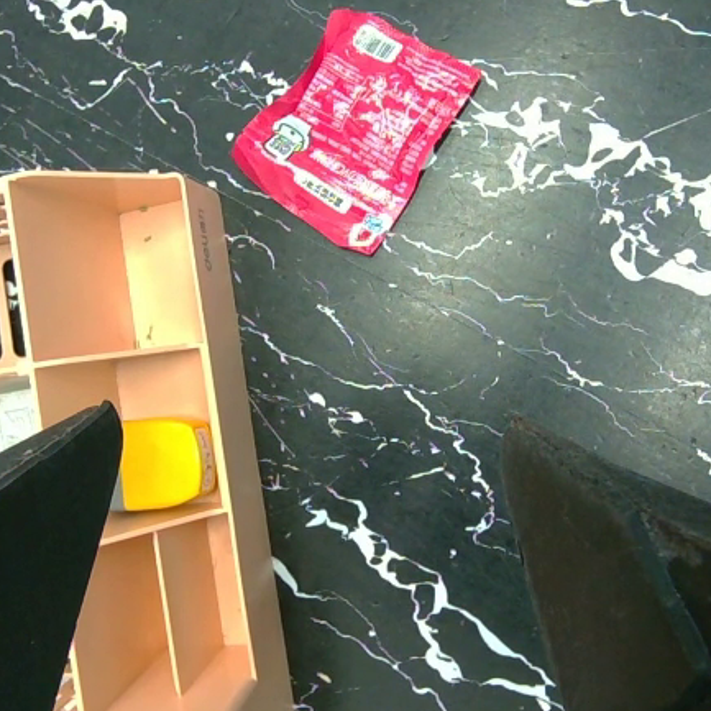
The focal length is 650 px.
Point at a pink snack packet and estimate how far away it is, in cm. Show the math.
Position in the image: (339, 148)
Edge pixels: (294, 212), (412, 36)
Apparent size = sqrt((412 - 294)^2 + (212 - 36)^2) = 212 px
Physical size: about 10.2 cm
Depth = focal length * physical size / apparent size = 650 * 10.2 / 212 = 31.3 cm
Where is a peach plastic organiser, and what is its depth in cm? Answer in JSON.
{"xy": [123, 316], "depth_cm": 34.9}
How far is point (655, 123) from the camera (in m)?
0.286
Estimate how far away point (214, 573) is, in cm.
33.8
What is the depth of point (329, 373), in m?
0.331
